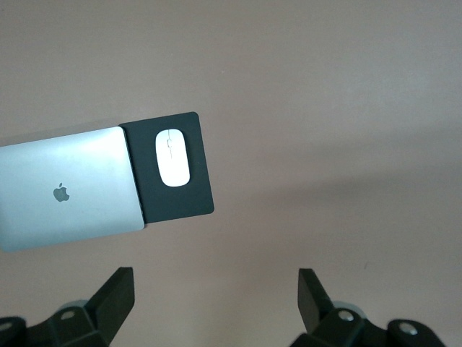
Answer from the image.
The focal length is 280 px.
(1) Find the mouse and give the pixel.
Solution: [173, 157]
